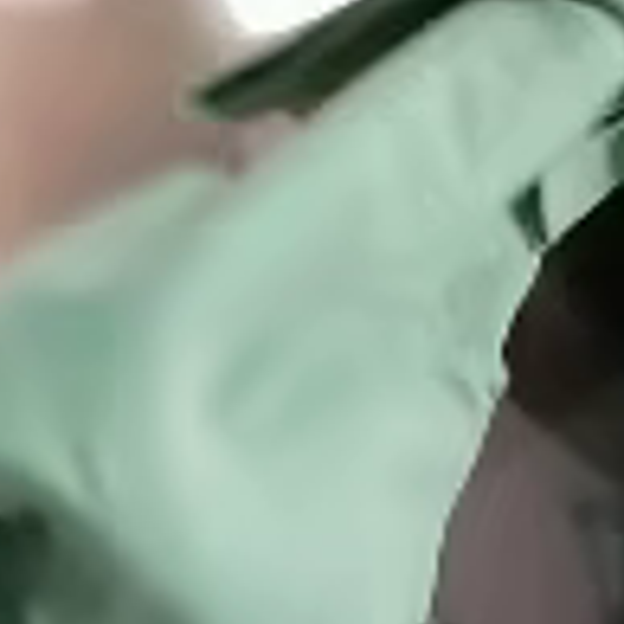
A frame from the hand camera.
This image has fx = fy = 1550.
**Question:** What's the depth of the surface at (x=9, y=189) in this frame?
**Answer:** 49.9 centimetres

**Question:** what's the real distance the surface at (x=99, y=54) to the surface at (x=80, y=106)
**Answer:** 2.1 centimetres

**Question:** the depth at the surface at (x=16, y=35)?
**Answer:** 51.2 centimetres

**Question:** What's the straight distance from the surface at (x=9, y=189) over to the surface at (x=620, y=357)?
**Answer:** 30.2 centimetres

